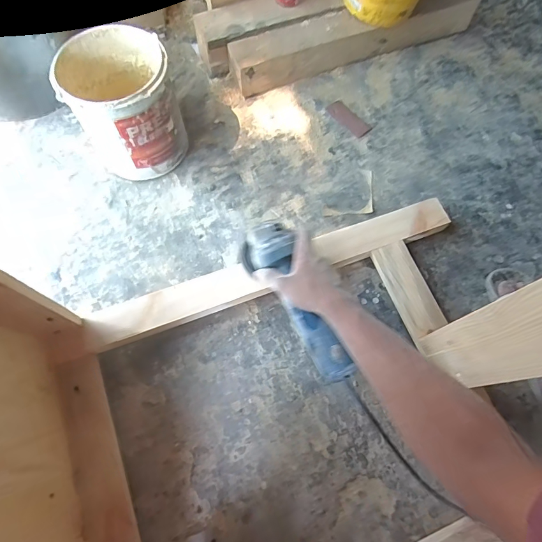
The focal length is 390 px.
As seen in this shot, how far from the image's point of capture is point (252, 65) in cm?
79.5

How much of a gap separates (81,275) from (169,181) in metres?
0.245

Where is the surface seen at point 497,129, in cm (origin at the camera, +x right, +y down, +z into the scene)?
(50.4, -31.3, 85.1)

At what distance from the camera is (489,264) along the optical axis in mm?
728

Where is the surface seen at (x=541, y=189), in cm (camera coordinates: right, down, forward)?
(56.0, -16.8, 78.9)

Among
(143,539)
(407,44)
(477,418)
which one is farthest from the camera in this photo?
(407,44)

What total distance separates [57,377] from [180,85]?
64.6 centimetres

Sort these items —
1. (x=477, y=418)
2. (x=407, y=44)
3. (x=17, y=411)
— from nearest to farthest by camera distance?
(x=477, y=418) < (x=17, y=411) < (x=407, y=44)

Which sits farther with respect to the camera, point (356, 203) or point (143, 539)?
point (356, 203)

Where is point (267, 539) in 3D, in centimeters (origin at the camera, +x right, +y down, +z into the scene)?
(-0.5, 39.5, 55.9)

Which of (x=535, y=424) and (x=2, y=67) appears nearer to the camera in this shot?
(x=535, y=424)

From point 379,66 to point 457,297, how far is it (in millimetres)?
568

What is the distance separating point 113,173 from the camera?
78.5 cm

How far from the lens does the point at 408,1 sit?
0.795 m

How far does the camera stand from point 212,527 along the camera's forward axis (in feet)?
1.850

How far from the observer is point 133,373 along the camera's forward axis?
64.4cm

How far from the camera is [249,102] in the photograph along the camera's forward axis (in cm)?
85.7

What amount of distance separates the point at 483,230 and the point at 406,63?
439mm

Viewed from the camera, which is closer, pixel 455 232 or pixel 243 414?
pixel 243 414

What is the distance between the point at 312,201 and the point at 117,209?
0.380 meters

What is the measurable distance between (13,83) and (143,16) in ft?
1.109

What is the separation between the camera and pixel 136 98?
1.994 feet

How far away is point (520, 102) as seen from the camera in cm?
87.8
